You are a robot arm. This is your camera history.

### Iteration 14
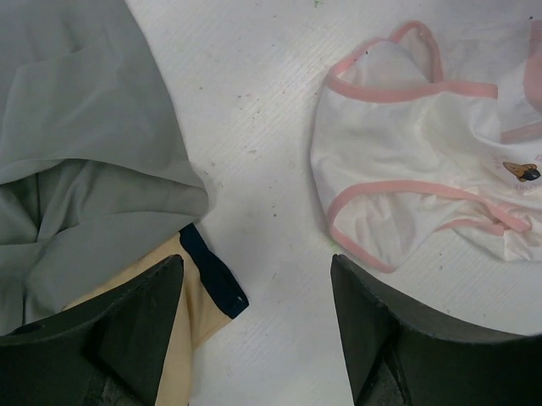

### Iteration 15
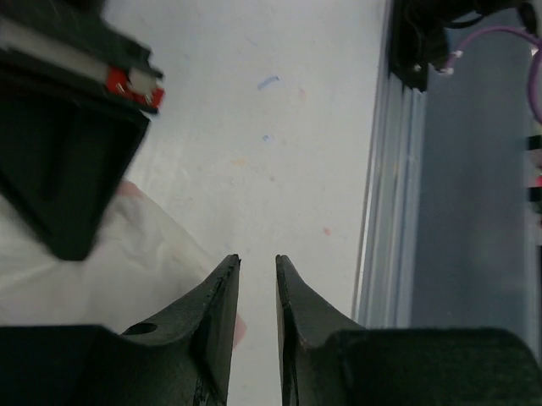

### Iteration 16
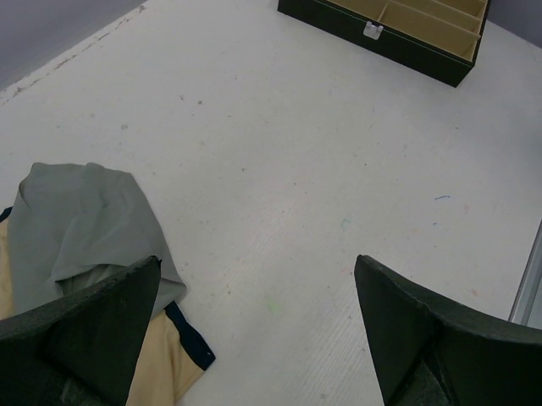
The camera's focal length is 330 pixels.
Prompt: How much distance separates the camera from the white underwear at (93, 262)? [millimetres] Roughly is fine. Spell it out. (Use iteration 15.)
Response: one hundred sixty-seven millimetres

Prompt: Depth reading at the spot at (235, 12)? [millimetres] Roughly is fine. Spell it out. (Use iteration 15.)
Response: two hundred thirty-seven millimetres

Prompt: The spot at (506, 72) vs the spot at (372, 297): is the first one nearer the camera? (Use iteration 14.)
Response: no

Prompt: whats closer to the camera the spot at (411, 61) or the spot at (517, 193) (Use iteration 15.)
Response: the spot at (411, 61)

